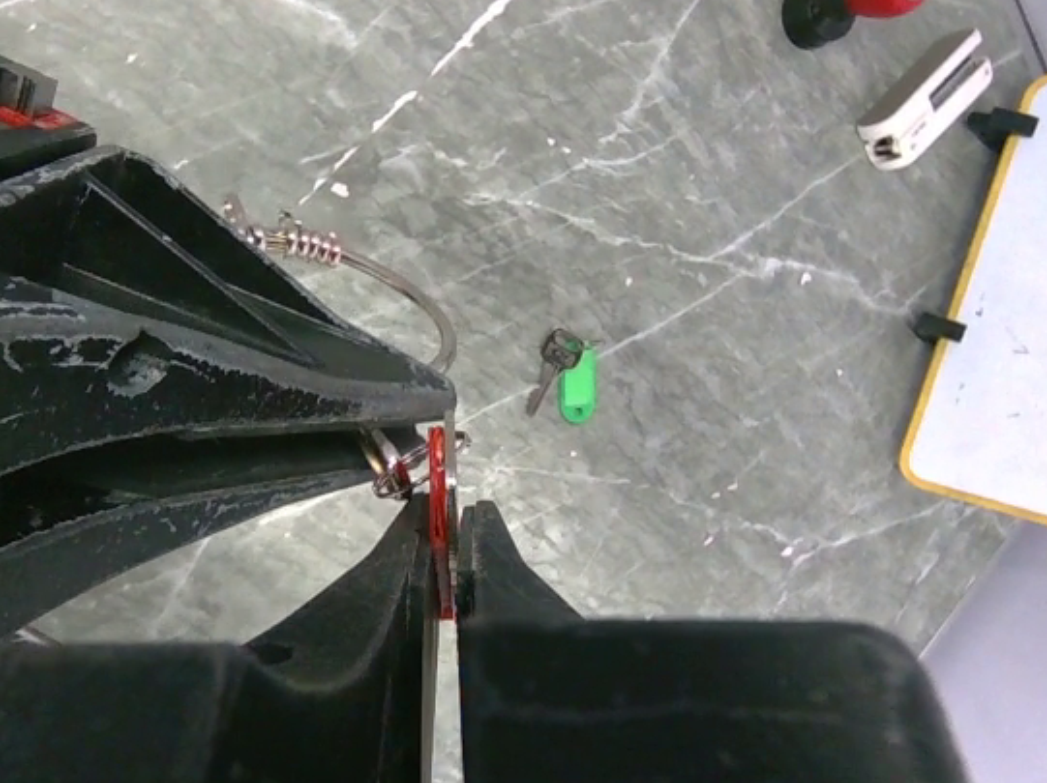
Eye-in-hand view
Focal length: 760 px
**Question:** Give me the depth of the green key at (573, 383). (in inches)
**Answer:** 17.6 inches.

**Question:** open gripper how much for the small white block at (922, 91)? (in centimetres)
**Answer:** 4.6 centimetres.

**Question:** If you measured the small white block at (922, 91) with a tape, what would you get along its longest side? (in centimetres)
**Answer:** 9.8 centimetres.

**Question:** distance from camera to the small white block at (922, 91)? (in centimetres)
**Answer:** 48.2 centimetres.

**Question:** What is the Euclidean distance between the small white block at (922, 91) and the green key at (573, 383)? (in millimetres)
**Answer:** 298 millimetres.

